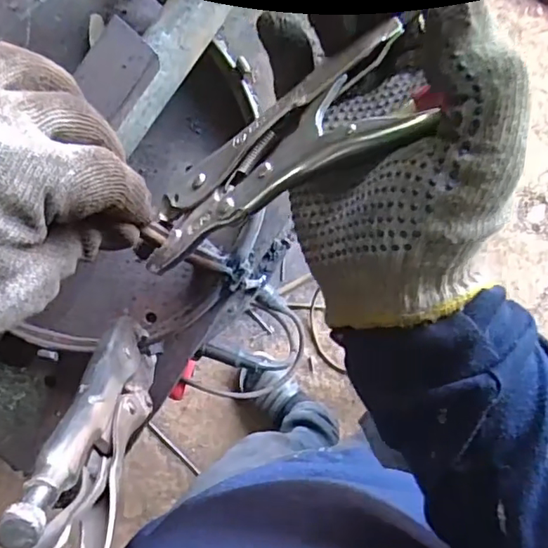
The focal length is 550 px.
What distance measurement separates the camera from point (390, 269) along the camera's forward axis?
209 mm

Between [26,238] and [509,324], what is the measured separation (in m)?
0.188

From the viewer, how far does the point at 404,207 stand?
7.76 inches

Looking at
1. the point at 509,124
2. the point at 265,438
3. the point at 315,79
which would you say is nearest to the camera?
the point at 509,124

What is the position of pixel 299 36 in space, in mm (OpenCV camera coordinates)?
(12, -112, 261)

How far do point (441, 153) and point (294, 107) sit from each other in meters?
0.091

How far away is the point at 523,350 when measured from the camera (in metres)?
0.214

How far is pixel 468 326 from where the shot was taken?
20.6 centimetres

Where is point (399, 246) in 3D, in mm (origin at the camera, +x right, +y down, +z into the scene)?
(46, -10, 202)

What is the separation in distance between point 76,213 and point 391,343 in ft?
0.448

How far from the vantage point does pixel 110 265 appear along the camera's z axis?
0.356 metres

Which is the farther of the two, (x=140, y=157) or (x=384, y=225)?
(x=140, y=157)

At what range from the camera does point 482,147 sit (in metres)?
0.183

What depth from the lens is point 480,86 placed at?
17.8 centimetres

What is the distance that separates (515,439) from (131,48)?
0.241m

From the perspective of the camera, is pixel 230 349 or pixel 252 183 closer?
pixel 252 183

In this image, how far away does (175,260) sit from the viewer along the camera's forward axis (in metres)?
0.274

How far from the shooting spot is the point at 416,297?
8.34 inches

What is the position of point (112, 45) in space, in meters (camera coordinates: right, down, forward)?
(-0.077, -0.110, 0.265)

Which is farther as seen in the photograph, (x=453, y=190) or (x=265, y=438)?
(x=265, y=438)

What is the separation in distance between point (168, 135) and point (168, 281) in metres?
0.095

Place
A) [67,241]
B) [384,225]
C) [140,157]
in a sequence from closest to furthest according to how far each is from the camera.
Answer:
[384,225] → [67,241] → [140,157]

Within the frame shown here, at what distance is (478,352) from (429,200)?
6.4 centimetres
